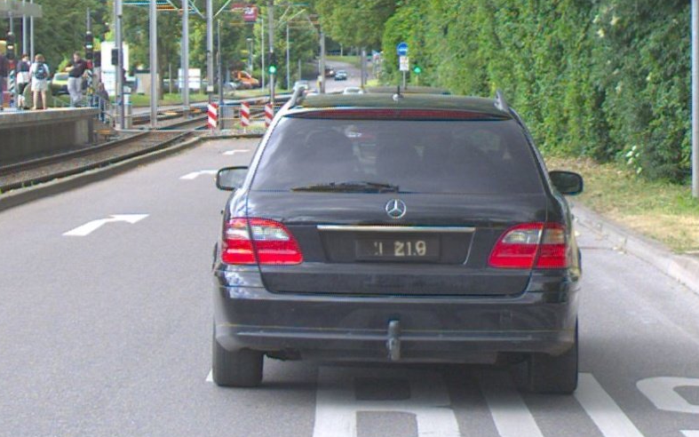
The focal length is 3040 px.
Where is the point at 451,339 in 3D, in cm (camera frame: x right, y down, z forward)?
(45, 53, 1354)

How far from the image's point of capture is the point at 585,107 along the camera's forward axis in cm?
5123

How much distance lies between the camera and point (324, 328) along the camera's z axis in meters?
13.5

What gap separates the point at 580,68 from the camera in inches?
2014

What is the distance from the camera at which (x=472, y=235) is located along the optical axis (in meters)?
13.7

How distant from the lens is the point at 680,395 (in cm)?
1550

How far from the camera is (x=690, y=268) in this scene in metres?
24.7

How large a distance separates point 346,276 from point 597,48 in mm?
35445

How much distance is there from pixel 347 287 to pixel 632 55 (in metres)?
27.4

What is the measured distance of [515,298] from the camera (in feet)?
44.8

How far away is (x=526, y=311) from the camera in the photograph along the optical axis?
44.8ft

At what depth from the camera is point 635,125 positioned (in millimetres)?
48423

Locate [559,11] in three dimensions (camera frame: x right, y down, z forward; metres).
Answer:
(3.63, -3.56, 52.63)

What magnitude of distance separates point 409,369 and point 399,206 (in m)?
0.73

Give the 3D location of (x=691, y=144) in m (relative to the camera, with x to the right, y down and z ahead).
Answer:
(4.44, -0.96, 39.78)

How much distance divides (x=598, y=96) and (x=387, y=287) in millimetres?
35563

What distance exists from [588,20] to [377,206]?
115ft

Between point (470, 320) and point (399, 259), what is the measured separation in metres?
0.42
